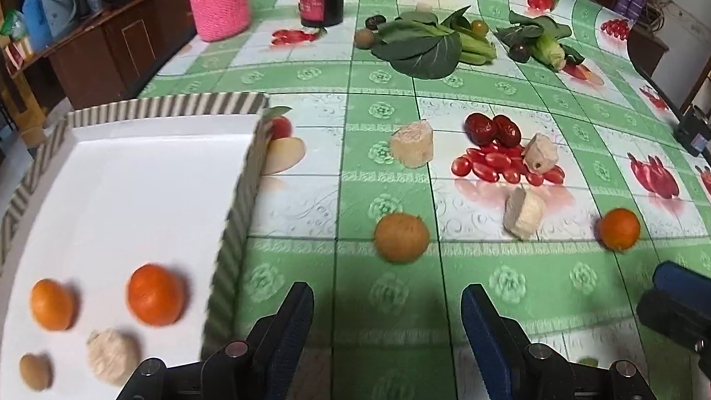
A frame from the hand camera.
Is it false that the dark jar is smaller than the small brown fruit located at (403, 235) in real life?
A. no
B. yes
Answer: B. yes
If the photo is rotated 180 degrees, on which side of the dark jar does the small orange fruit located at (155, 293) appear, right or left?
A. left
B. right
Answer: B. right
If a printer prints this photo starting from its top edge, which of the small brown fruit located at (403, 235) or the beige chunk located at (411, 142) gets printed first?
A. the beige chunk
B. the small brown fruit
Answer: A. the beige chunk
First claim: the beige chunk is not nearer the camera than the small orange fruit located at (155, 293). Second claim: the small orange fruit located at (155, 293) is not nearer the camera than the beige chunk. Which is accurate, the first claim or the second claim?
A. the first claim
B. the second claim
Answer: A. the first claim
Which direction, as seen by the camera, would carry the small orange fruit located at (155, 293) toward the beige chunk rather than away from it: right or left?
A. left
B. right
Answer: B. right
Held up at the same distance, which would hide a larger area of the wall behind it, the dark jar or the small brown fruit located at (403, 235)?
A. the small brown fruit
B. the dark jar
Answer: B. the dark jar
